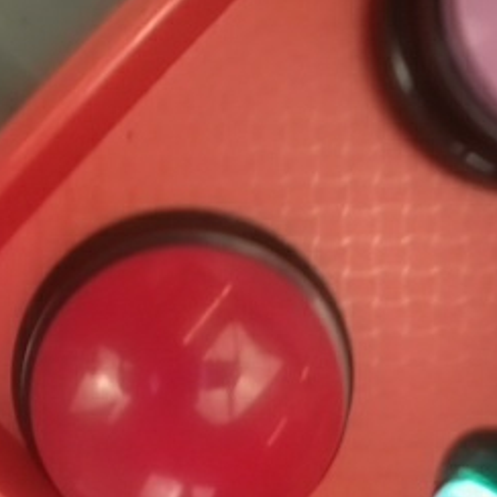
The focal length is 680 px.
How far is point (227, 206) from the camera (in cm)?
17.3
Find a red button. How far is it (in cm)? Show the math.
Location: (184, 381)
Edges: (21, 384), (349, 384)
Size in the image = 349 - 21 = 328 px
True size ≈ 7.1 cm
Depth = focal length × true size / size in the image = 680 × 7.1 / 328 = 14.7 cm
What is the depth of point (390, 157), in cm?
17.4
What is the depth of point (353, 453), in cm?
18.2
